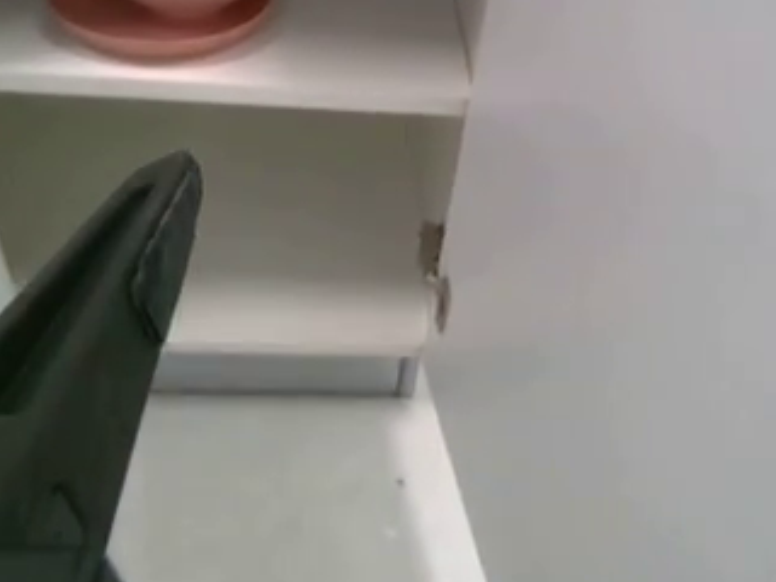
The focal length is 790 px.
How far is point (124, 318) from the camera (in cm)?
9.3
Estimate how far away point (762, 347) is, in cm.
27.3
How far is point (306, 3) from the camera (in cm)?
64.0
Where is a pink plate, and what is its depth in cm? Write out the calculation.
Location: (117, 27)
Edges: (50, 4), (260, 26)
Size in pixels = sqrt((260 - 50)^2 + (26 - 4)^2) = 211 px
Real size: about 15.2 cm
Distance from the camera = focal length * real size / size in pixels = 790 * 15.2 / 211 = 56.9 cm
